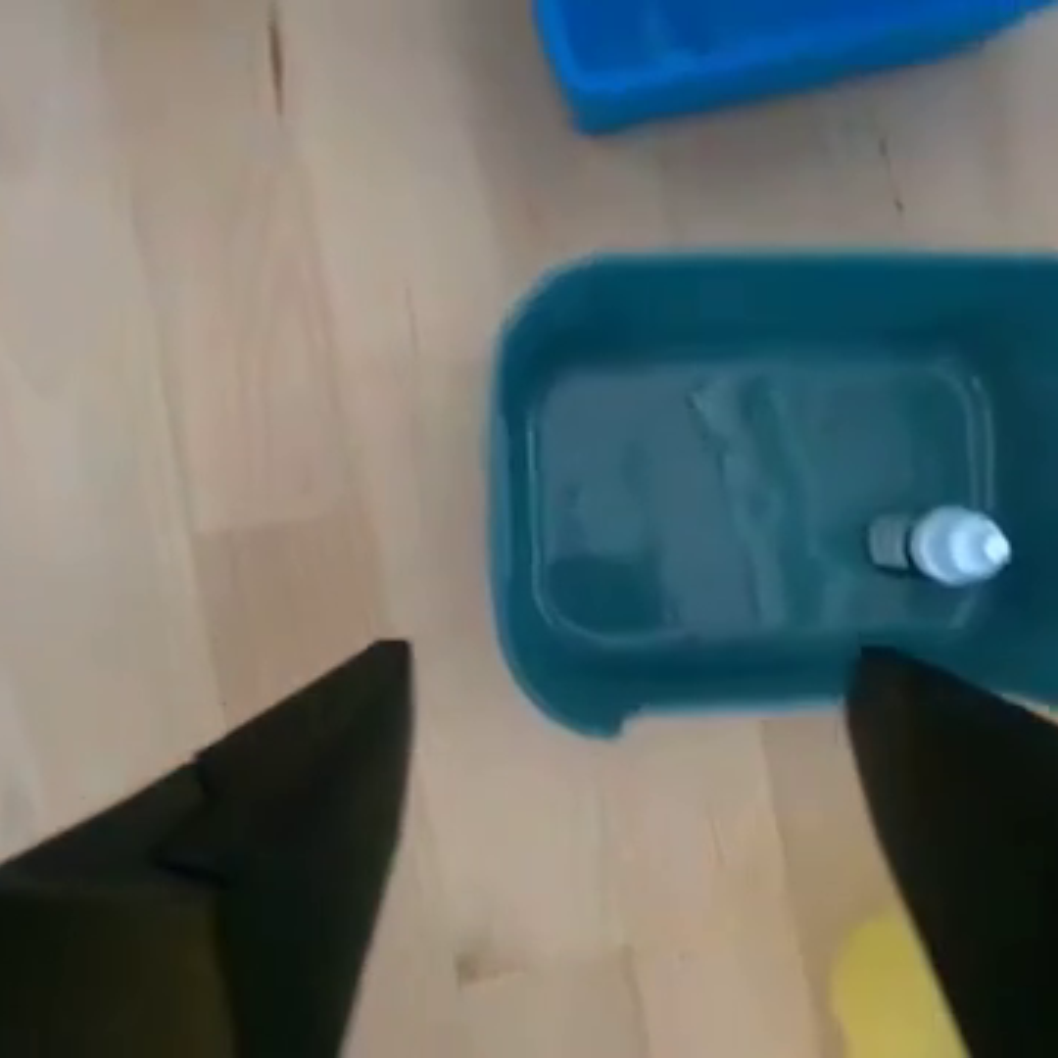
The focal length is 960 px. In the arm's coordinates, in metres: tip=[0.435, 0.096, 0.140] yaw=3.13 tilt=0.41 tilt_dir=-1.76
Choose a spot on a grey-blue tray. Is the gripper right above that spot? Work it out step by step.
Grey-blue tray: pixel (836, 486)
Where the gripper would land: (552, 616)
Offset right in the image ≈ 0.080 m
Offset up in the image ≈ 0.036 m
Image right, in the arm's axes = (cos(yaw), sin(yaw)) = (cos(3.13), sin(3.13)) = (-1.000, 0.012)
Image up, in the arm's axes = (-sin(yaw), cos(yaw)) = (-0.012, -1.000)
Move = offset right * image right + offset up * image up = 0.080 * (-1.000, 0.012) + 0.036 * (-0.012, -1.000) = (-0.080, -0.035) m
Target = tip + move = (0.435, 0.096) + (-0.080, -0.035) = (0.355, 0.061) m
Distance to move = sqrt((-0.080)^2 + (-0.035)^2) = 0.087 m
Lined up (within 0.02 m)? 0.087 >= 0.02, so no
